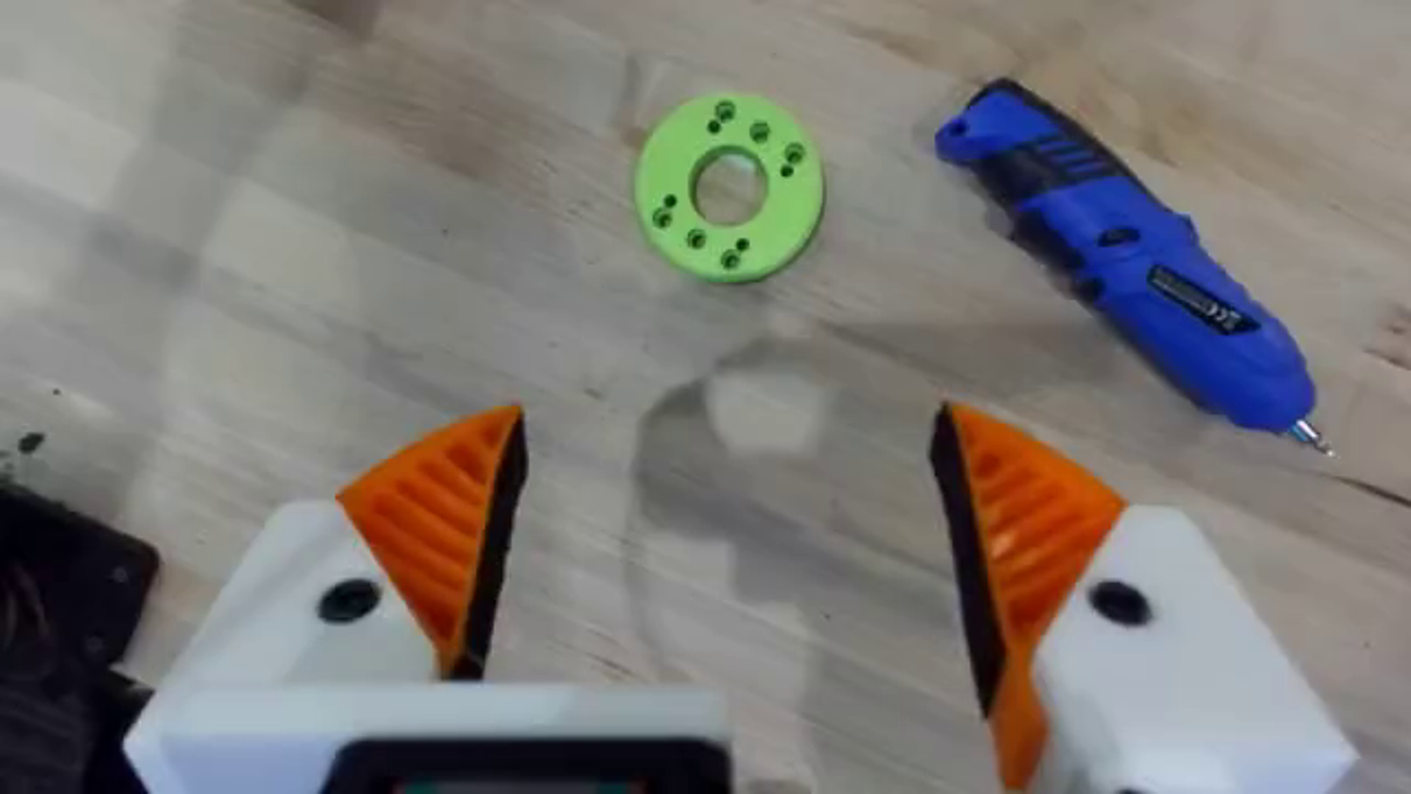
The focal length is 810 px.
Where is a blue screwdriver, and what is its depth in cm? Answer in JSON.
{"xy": [1094, 223], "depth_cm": 34.6}
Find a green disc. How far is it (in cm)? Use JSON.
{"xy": [717, 124], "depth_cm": 38.1}
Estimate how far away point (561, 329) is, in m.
0.407
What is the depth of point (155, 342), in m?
0.420
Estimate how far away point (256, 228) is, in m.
0.414
